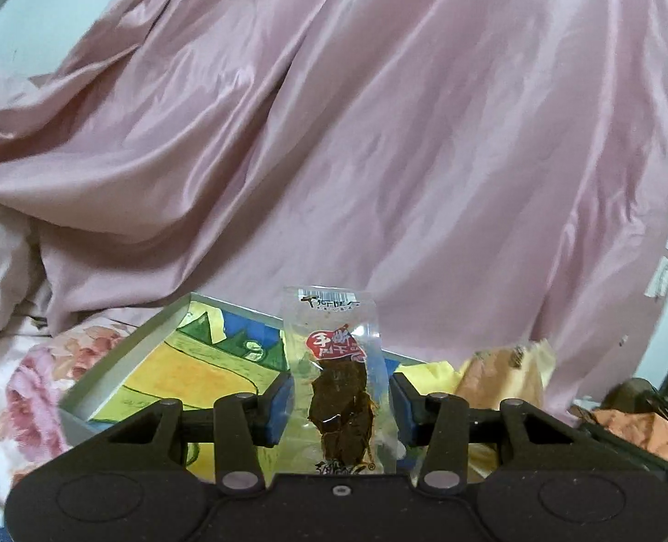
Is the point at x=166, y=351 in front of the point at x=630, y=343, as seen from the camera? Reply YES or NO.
YES.

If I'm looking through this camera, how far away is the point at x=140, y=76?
It's about 346 millimeters away.

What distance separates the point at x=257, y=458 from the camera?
Its depth is about 65 millimeters.

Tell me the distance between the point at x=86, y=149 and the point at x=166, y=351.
My estimate is 297 millimeters.

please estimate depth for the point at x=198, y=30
The point at x=198, y=30 sits about 360 millimeters away.

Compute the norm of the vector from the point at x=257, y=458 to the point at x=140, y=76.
They're about 475 millimeters apart.

